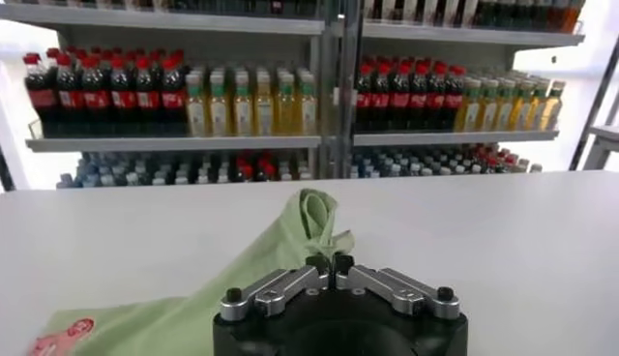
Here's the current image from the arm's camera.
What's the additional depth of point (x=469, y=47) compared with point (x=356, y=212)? Roughly 95.7 cm.
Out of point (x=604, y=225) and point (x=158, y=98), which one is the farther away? Point (x=158, y=98).
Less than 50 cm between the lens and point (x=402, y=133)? Nope.
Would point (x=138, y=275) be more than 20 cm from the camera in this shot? Yep.
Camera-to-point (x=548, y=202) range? Roughly 54.3 cm.
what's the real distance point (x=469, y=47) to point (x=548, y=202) Roughly 115.0 cm.
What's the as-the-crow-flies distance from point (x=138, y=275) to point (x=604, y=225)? Roughly 64.4 cm.
